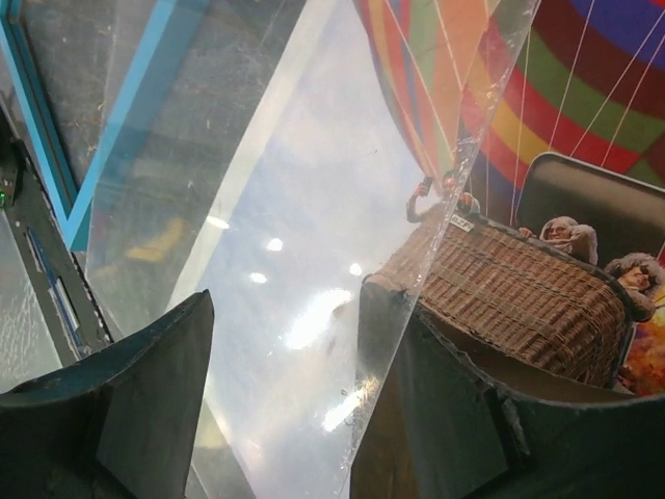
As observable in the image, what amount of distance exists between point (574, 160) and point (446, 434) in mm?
96

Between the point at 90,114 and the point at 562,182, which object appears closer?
the point at 562,182

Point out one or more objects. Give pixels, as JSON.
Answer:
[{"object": "clear glazing sheet", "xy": [302, 208]}]

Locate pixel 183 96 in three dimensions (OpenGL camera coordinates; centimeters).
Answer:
(-9.7, 9.9, -28.5)

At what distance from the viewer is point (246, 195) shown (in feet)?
0.789

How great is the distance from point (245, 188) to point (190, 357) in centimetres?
13.9

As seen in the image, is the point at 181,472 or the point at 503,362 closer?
the point at 503,362

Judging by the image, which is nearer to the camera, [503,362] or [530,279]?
[503,362]

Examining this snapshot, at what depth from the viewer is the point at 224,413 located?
267 millimetres

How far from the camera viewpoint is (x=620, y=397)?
0.227ft

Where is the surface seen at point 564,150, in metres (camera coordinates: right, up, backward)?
(0.071, 0.031, -0.142)

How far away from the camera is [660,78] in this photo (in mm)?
126

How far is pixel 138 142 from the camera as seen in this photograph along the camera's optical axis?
12.77 inches

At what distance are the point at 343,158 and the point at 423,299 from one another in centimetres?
7.0

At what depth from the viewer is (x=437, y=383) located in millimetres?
95

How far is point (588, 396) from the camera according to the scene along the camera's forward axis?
6.6 cm

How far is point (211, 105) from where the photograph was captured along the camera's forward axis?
0.872ft

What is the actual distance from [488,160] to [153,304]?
0.866 ft
